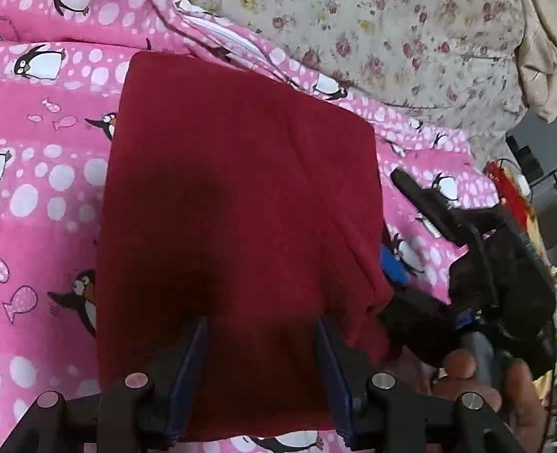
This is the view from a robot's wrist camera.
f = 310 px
Is the point at column 360, row 426 or is the point at column 172, row 198 the farther one from the camera? Answer in a sentence.

The point at column 172, row 198 sits farther back.

how far the dark red garment at column 239, row 218 from the point at column 71, row 202
Tell me briefly.

approx 10.4 cm

Measure how far the point at column 143, row 143 and the point at column 384, row 429 are from each other. Tell me briefly.

Roughly 14.8 cm in a straight line.

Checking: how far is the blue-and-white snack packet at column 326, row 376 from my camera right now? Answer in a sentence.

The camera can't see the blue-and-white snack packet from here.

